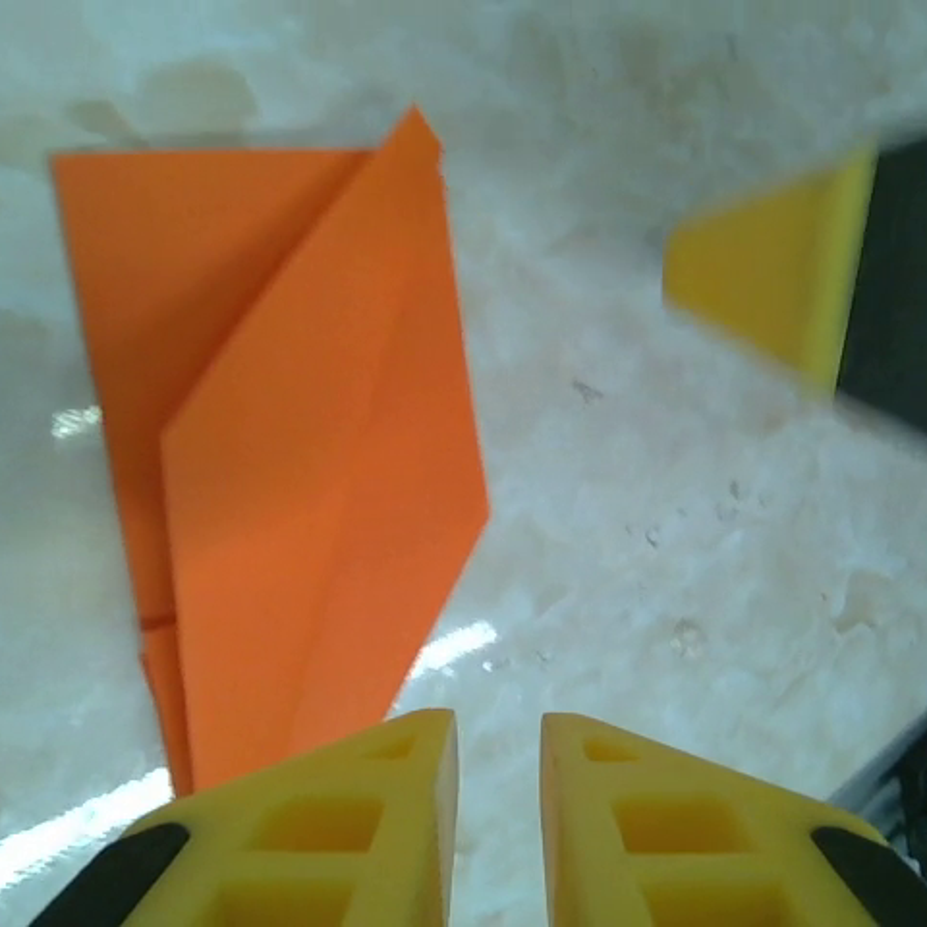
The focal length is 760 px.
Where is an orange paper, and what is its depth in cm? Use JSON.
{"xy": [269, 290], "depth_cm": 17.8}
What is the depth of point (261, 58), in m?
0.175
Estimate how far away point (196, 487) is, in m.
0.170
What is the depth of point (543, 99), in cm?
22.1
